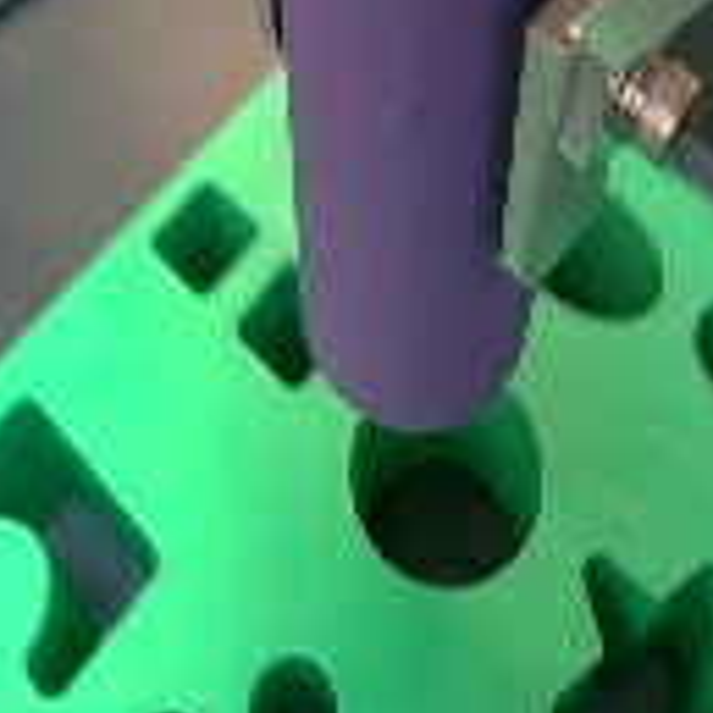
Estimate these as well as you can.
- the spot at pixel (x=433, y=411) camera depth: 17 centimetres.
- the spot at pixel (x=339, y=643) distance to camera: 22 centimetres.
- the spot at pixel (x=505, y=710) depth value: 21 centimetres.
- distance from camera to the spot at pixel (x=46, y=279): 33 centimetres.
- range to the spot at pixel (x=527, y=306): 17 centimetres.
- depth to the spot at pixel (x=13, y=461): 26 centimetres.
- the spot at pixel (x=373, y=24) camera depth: 12 centimetres.
